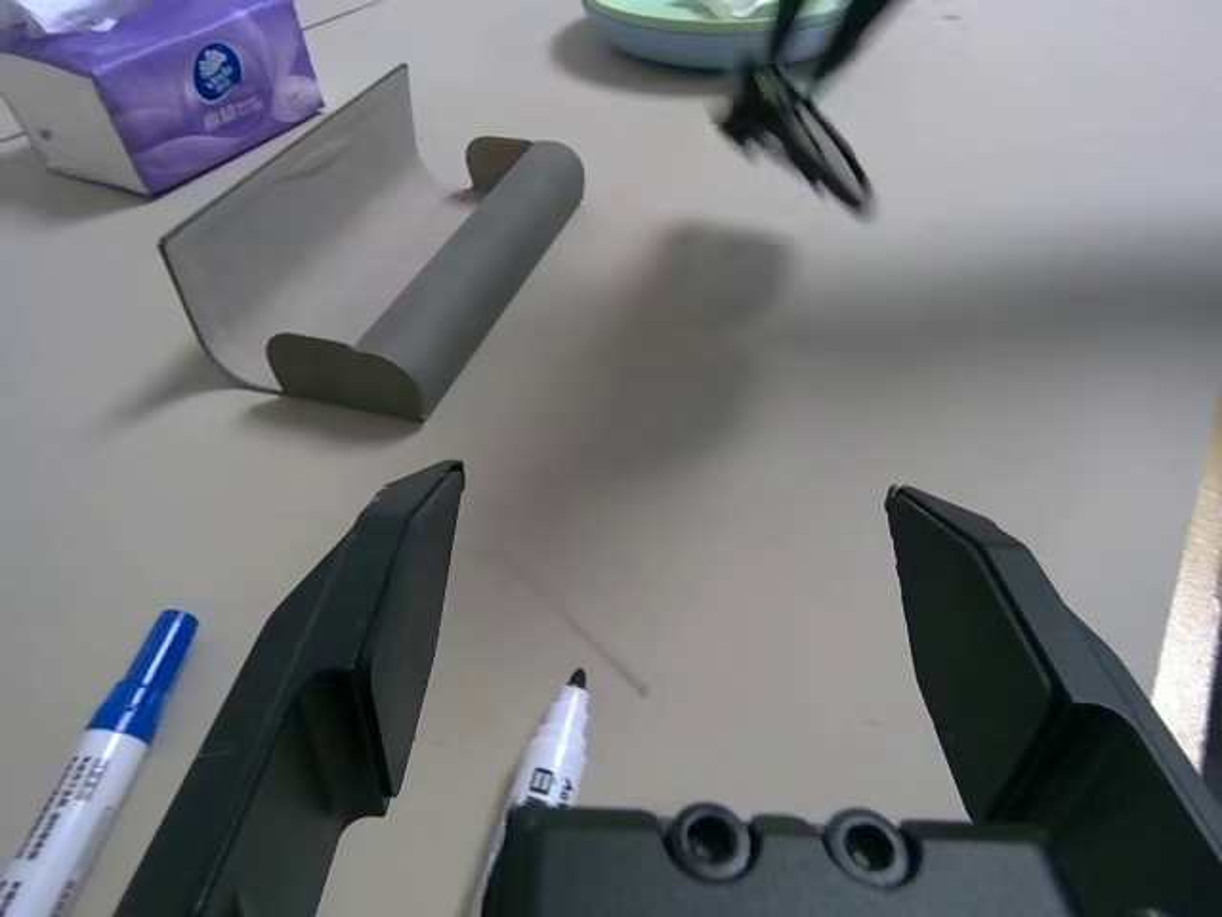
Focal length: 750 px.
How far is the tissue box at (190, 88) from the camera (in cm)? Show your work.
True size: about 14.6 cm
Opposite edges: (23, 125), (311, 63)
Apparent size = sqrt((311 - 23)^2 + (125 - 63)^2) = 295 px
Depth = focal length * true size / apparent size = 750 * 14.6 / 295 = 37.1 cm
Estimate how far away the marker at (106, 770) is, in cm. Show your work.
True size: about 1.4 cm
Opposite edges: (75, 755), (131, 783)
Apparent size = sqrt((131 - 75)^2 + (783 - 755)^2) = 63 px
Depth = focal length * true size / apparent size = 750 * 1.4 / 63 = 16.7 cm
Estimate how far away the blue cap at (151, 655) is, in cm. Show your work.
True size: about 3.2 cm
Opposite edges: (120, 732), (170, 610)
Apparent size = sqrt((170 - 120)^2 + (732 - 610)^2) = 132 px
Depth = focal length * true size / apparent size = 750 * 3.2 / 132 = 18.2 cm
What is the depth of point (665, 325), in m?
0.288
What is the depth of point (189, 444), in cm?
25.4
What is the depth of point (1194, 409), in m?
0.244
